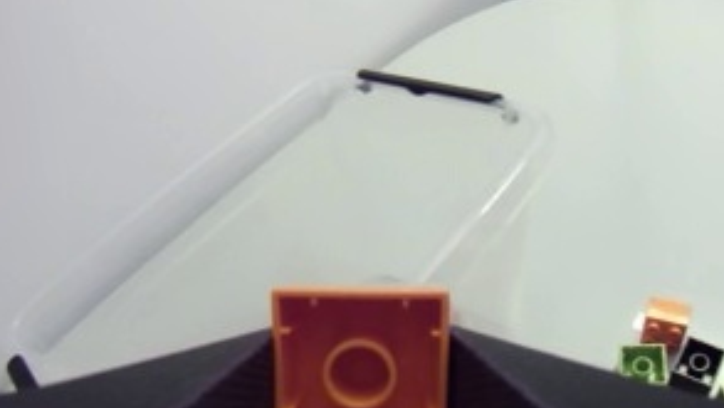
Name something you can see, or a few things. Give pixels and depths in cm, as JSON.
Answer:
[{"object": "orange brick", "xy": [362, 362], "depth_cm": 9.9}]

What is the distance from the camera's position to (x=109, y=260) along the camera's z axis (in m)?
0.303

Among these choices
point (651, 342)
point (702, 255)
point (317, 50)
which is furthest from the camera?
point (317, 50)

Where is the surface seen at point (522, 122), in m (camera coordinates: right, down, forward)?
(0.087, -0.044, 0.293)

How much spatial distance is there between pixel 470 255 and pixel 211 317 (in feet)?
0.655

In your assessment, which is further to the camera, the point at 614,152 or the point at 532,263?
the point at 614,152

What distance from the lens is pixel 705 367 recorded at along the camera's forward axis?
302mm

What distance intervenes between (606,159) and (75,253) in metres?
0.541

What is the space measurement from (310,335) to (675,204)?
1.450ft

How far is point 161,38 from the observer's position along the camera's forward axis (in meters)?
0.535

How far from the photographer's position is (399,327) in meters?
0.099

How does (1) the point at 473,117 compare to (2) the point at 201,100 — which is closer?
(1) the point at 473,117

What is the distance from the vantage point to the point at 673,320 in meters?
0.324

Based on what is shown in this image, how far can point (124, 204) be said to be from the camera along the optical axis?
554mm

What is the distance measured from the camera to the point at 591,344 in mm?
366

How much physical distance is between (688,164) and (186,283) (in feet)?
1.473

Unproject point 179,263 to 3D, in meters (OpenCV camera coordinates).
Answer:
(-0.114, 0.037, 0.336)

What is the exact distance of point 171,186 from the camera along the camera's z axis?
0.327 meters
